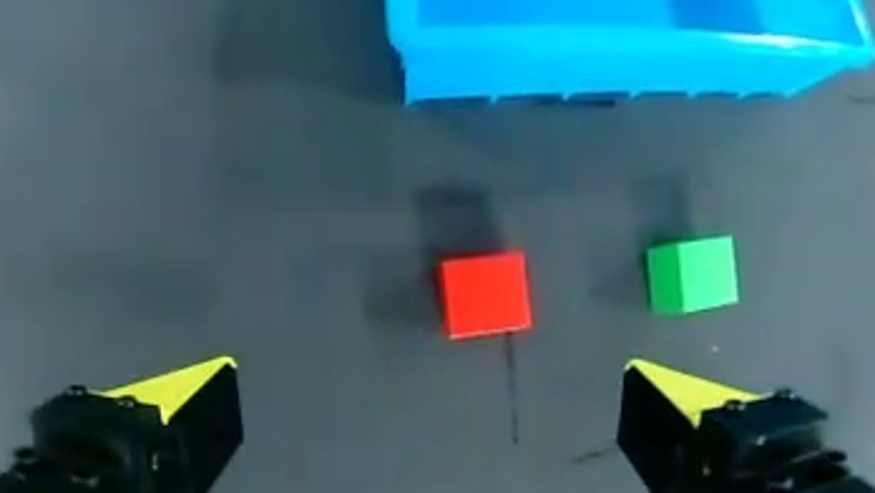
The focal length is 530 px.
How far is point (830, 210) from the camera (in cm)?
23.6
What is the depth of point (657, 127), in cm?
23.7
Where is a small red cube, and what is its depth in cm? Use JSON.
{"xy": [486, 288], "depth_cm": 19.0}
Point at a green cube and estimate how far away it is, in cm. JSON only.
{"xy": [692, 275], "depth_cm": 19.4}
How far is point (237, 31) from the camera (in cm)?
23.6
